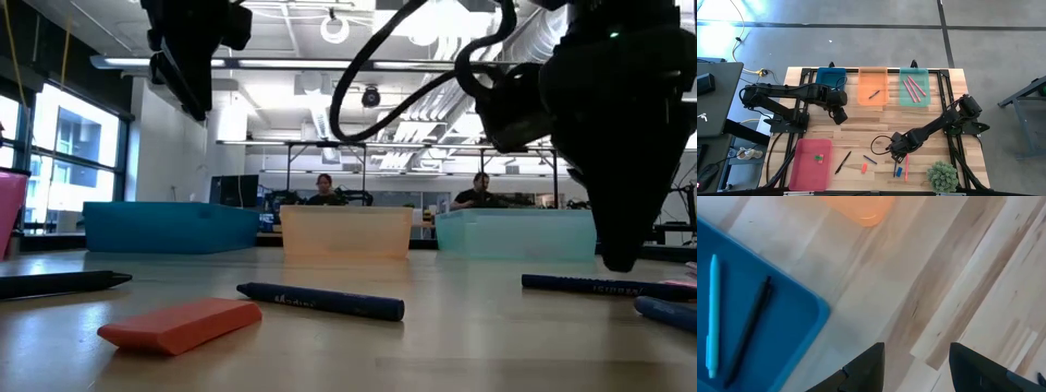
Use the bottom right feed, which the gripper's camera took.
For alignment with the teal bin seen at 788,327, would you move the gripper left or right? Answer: Left.
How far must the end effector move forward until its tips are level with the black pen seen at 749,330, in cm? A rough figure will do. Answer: 14 cm.
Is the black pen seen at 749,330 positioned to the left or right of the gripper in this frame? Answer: Left.
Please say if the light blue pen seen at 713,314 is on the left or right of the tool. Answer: Left.
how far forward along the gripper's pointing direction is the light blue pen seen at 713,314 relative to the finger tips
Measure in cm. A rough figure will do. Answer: 14 cm.
